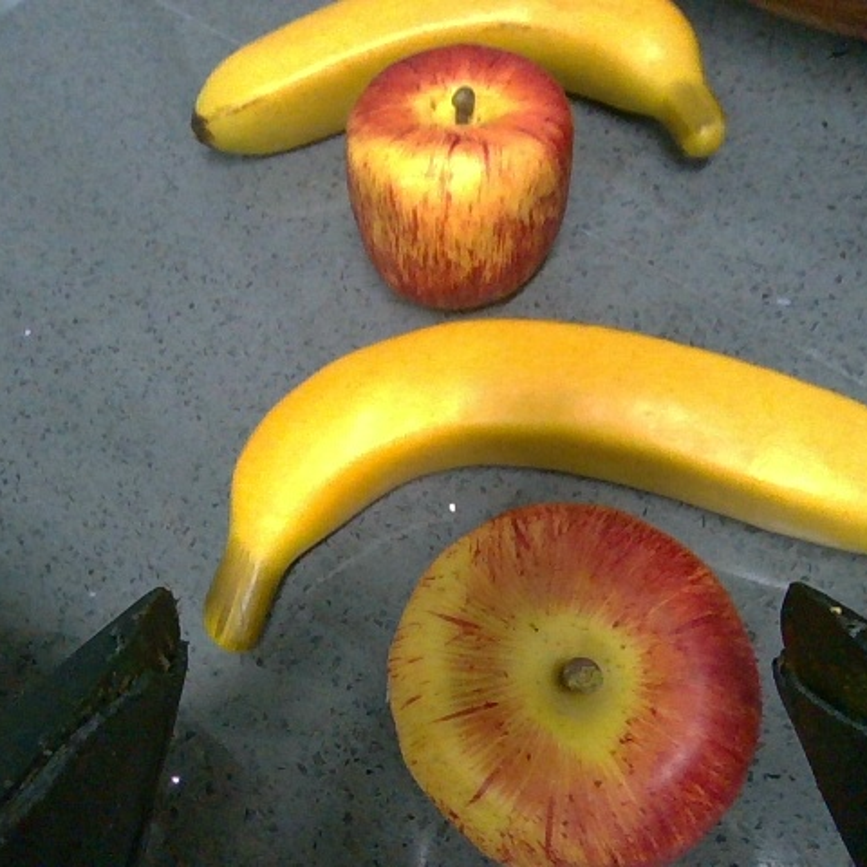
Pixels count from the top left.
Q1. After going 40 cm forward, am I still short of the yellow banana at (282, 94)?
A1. No.

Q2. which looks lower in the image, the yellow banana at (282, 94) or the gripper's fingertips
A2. The gripper's fingertips.

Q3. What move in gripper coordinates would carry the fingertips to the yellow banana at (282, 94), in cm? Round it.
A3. 5 cm left, then 5 cm up, then 22 cm forward.

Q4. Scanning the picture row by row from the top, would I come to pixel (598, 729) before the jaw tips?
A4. No.

